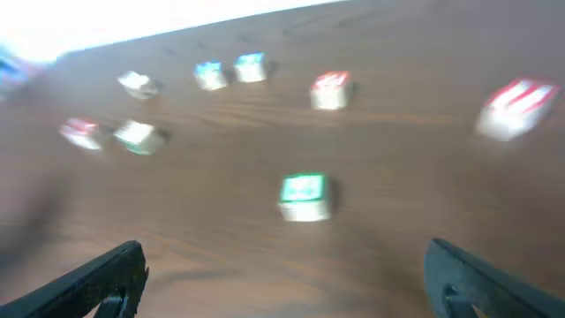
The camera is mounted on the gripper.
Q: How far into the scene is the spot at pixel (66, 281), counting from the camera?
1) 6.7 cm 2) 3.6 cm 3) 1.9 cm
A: 1) 6.7 cm
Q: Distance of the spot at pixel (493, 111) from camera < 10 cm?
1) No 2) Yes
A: 1) No
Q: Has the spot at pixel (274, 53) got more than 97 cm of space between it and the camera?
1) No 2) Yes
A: 1) No
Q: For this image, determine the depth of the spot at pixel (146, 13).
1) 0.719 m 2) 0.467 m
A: 1) 0.719 m
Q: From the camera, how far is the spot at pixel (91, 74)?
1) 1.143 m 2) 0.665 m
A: 2) 0.665 m
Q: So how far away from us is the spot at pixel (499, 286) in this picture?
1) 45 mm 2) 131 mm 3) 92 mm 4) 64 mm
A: 4) 64 mm
